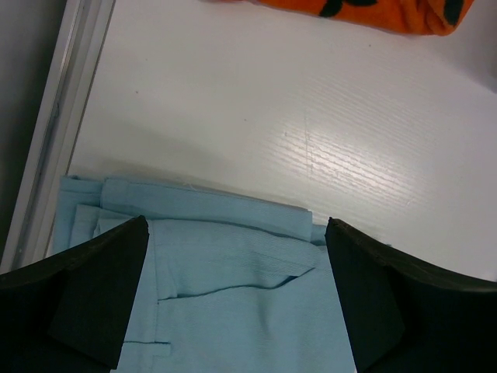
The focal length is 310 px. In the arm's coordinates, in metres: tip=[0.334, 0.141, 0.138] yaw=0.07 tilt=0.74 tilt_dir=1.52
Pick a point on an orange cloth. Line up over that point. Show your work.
Orange cloth: at (423, 17)
Spot straight below the gripper: (227, 189)
Offset right in the picture ≈ 0.158 m
Offset up in the picture ≈ 0.140 m
Picture right, in the arm's axes = (cos(yaw), sin(yaw)) = (cos(0.07), sin(0.07)) = (0.998, 0.070)
Picture up, in the arm's axes = (-sin(yaw), cos(yaw)) = (-0.070, 0.998)
Move = offset right × picture right + offset up × picture up = 0.158 × (0.998, 0.070) + 0.140 × (-0.070, 0.998) = (0.148, 0.151) m
New position = tip + move = (0.334, 0.141) + (0.148, 0.151) = (0.482, 0.292) m
Length of the move = √(0.148² + 0.151²) = 0.211 m
Lined up to begin with (within 0.02 m)? 0.211 ≥ 0.02, so no
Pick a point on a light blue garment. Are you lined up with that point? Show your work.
Light blue garment: at (235, 298)
Spot straight below the gripper: (227, 189)
Offset right in the picture ≈ 0.005 m
Offset up in the picture ≈ -0.098 m
Picture right, in the arm's axes = (cos(yaw), sin(yaw)) = (cos(0.07), sin(0.07)) = (0.998, 0.070)
Picture up, in the arm's axes = (-sin(yaw), cos(yaw)) = (-0.070, 0.998)
Move = offset right × picture right + offset up × picture up = 0.005 × (0.998, 0.070) + (-0.098) × (-0.070, 0.998) = (0.012, -0.097) m
New position = tip + move = (0.334, 0.141) + (0.012, -0.097) = (0.346, 0.044) m
Length of the move = √(0.012² + (-0.097)²) = 0.098 m
Lined up (within 0.02 m)? 0.098 ≥ 0.02, so no
